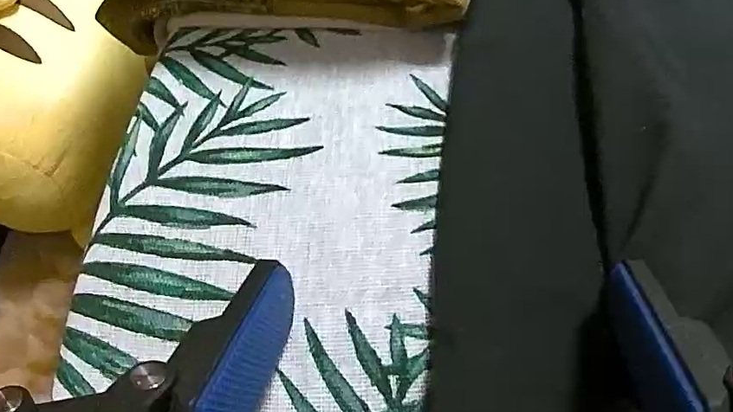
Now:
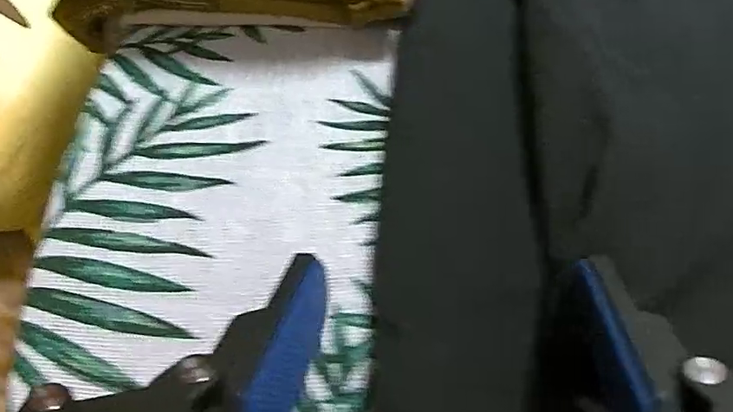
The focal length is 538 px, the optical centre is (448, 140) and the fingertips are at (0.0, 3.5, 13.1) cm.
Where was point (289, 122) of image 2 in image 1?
[345, 127]
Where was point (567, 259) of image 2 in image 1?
[613, 265]
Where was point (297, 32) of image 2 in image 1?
[352, 35]
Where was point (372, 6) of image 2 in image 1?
[430, 9]
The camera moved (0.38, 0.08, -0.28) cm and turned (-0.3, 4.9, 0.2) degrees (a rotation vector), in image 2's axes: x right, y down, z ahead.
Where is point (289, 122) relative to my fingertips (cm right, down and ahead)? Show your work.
Same point in image 1: (345, 127)
Lens distortion: small
Without the rotation = (345, 127) rotated by (0.3, -4.9, -0.2) degrees = (296, 124)
Parallax in x = 296 − 289 = 7 px, too small to triangulate
Estimated depth ≈ 14.7 cm
Right of the camera ≈ -4.5 cm
Down from the camera ≈ -0.5 cm
Offset = (right, down, depth) − fingertips = (-4.5, -0.5, 14.7) − (0.0, 3.5, 13.1) = (-4.5, -4.0, 1.6) cm
If I closed now, would that point be between the fingertips? no
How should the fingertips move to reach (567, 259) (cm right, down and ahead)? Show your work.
Same point in image 1: (613, 265)
Lens distortion: too large to triangulate
Estimated depth ≈ 12.9 cm
Right of the camera ≈ 3.0 cm
Down from the camera ≈ 2.9 cm
Offset = (right, down, depth) − fingertips = (3.0, 2.9, 12.9) − (0.0, 3.5, 13.1) = (3.0, -0.6, -0.2) cm
If I closed now, would that point be between the fingertips? maybe
